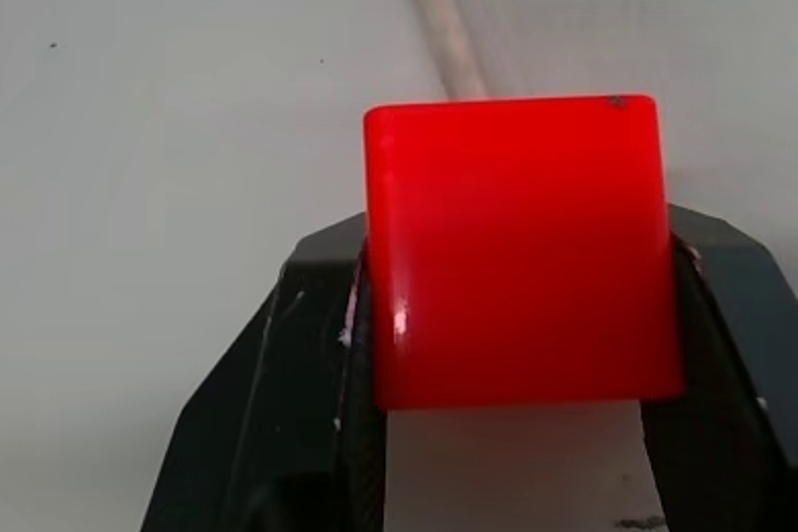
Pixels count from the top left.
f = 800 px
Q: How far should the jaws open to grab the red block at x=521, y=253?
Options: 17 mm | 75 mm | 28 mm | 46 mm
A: 28 mm
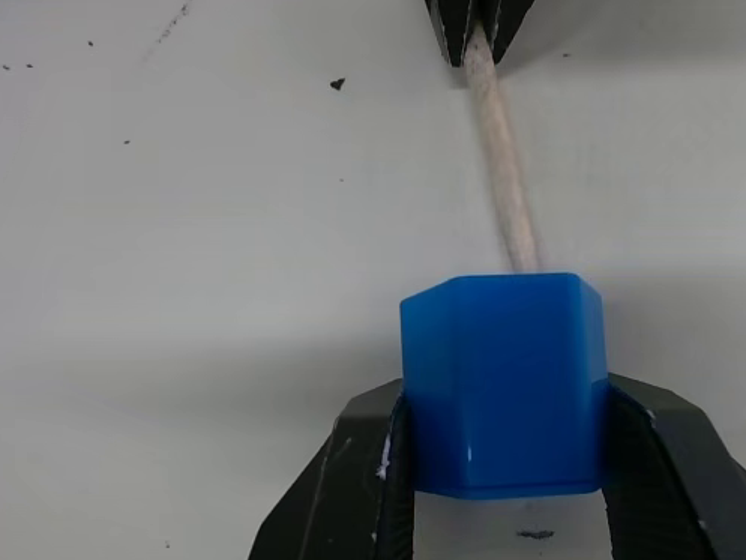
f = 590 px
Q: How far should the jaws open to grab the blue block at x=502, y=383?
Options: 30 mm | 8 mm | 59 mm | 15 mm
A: 30 mm
